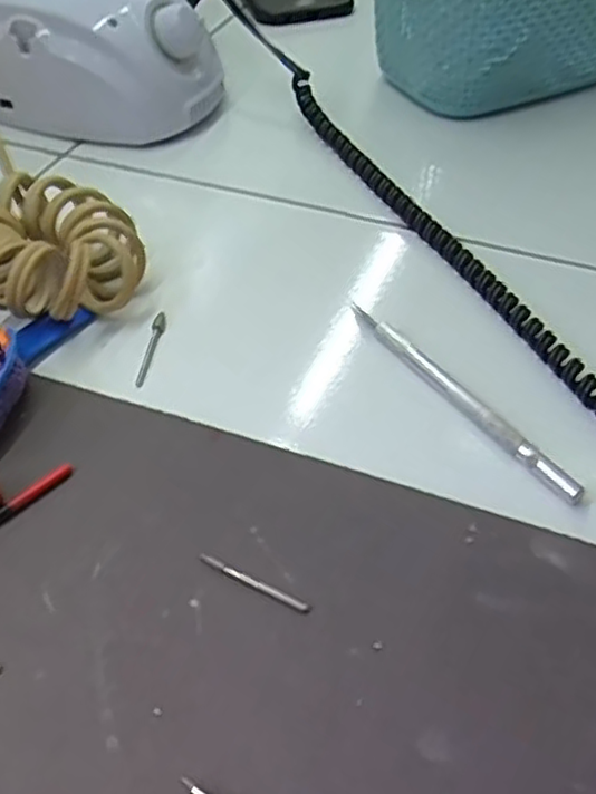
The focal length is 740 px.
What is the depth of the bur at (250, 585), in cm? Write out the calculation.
Edges: (199, 557), (310, 612)
Physical size ≈ 4.1 cm
Size in pixels = √((310 − 199)² + (612 − 557)²) = 124 px
Distance from the camera = focal length × physical size ÷ size in pixels = 740 × 4.1 ÷ 124 = 24.5 cm
